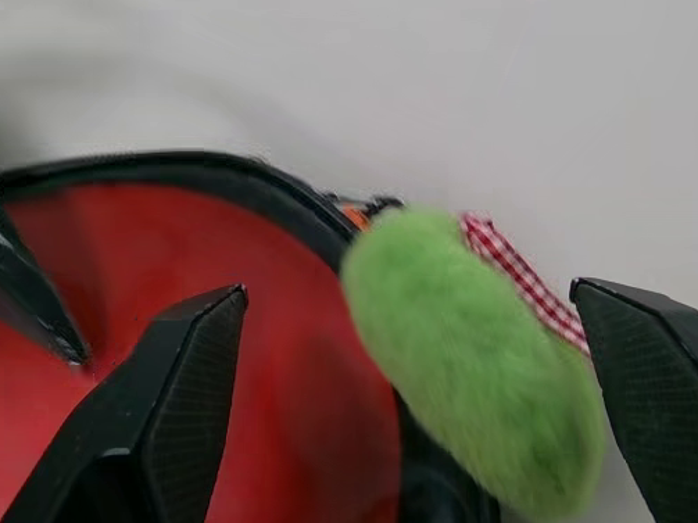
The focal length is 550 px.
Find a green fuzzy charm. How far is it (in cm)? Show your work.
Position in the image: (505, 396)
Edges: (419, 421), (533, 315)
Size in pixels = sqrt((533 - 419)^2 + (421 - 315)^2) = 156 px
Actual size ≈ 3.0 cm
Depth = focal length * actual size / size in pixels = 550 * 3.0 / 156 = 10.6 cm
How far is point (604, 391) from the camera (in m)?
0.091
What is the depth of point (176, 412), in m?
0.068
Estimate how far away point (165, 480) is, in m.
0.065
